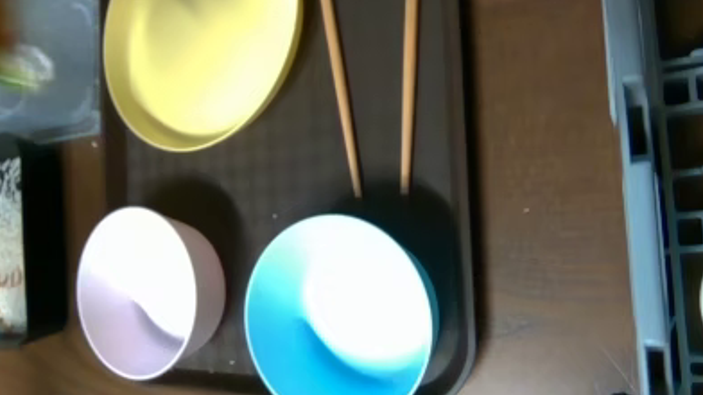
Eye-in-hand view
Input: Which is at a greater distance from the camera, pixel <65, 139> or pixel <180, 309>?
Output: pixel <65, 139>
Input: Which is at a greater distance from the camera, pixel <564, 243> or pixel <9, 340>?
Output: pixel <9, 340>
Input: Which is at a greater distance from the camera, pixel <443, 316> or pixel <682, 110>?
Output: pixel <443, 316>
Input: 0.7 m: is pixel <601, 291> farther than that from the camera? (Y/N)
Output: N
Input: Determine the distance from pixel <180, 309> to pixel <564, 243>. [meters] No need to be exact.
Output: 0.28 m
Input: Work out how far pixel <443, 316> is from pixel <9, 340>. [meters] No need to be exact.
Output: 0.40 m
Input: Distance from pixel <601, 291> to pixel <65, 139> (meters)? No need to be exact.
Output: 0.45 m
